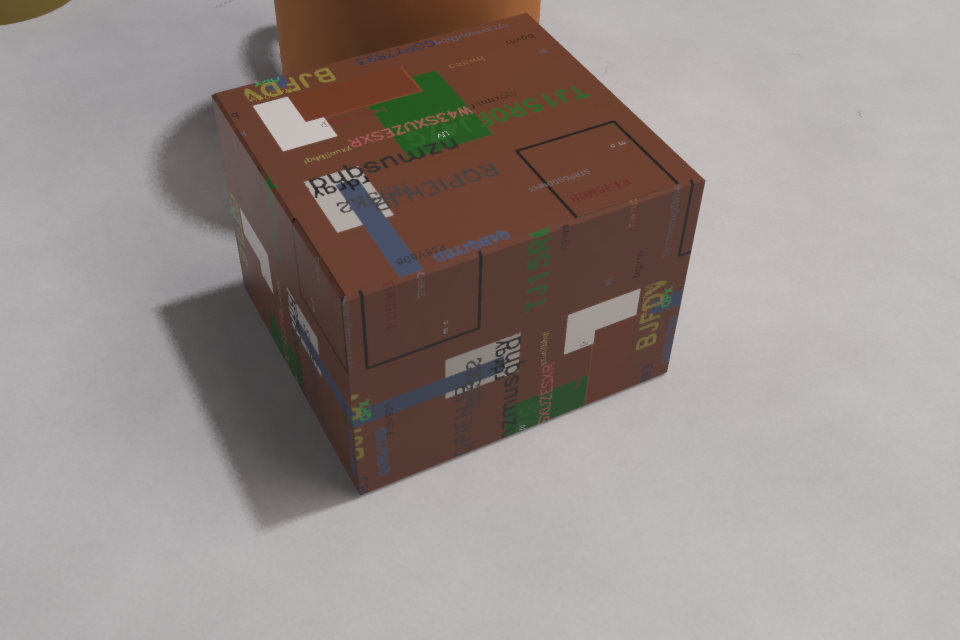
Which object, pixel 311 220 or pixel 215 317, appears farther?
pixel 215 317

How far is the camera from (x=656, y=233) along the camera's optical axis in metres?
0.242

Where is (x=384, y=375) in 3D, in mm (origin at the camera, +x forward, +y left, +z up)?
(229, 19, -11)

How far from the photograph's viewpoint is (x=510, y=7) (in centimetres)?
29.0

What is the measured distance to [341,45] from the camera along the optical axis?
28.8 centimetres

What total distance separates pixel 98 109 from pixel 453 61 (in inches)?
5.64

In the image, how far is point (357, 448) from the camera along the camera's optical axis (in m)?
0.240

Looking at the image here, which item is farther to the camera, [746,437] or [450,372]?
[746,437]

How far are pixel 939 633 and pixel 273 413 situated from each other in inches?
6.01

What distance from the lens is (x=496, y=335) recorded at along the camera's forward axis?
0.781ft

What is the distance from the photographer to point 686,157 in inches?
13.52

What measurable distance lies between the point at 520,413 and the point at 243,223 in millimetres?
80

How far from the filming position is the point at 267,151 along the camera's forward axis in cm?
24.1

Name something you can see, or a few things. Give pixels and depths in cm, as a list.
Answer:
- box (455, 240): 22.2 cm

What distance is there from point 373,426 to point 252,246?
0.198 feet

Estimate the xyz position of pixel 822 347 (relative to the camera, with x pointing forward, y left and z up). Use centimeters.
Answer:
(28.8, -8.7, -0.7)

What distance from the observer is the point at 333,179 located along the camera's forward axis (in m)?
0.234

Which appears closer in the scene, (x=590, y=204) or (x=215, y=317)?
(x=590, y=204)
